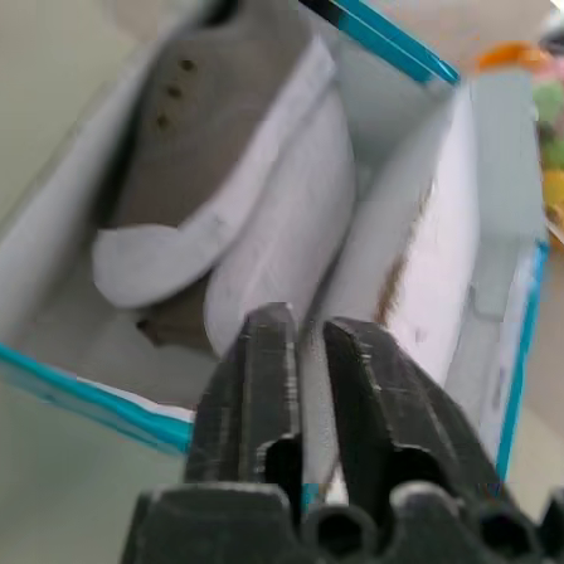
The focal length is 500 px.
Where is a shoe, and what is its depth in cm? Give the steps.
Position in the image: (232, 87)
Edges: (139, 114), (262, 189)
Size in pixels = sqrt((262 - 139)**2 + (189 - 114)**2) = 144 px
Actual size ~ 5.9 cm
Distance = focal length * actual size / size in pixels = 500 * 5.9 / 144 = 20.5 cm
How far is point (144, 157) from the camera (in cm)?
19.7
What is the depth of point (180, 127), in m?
0.198
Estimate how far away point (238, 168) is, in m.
0.202
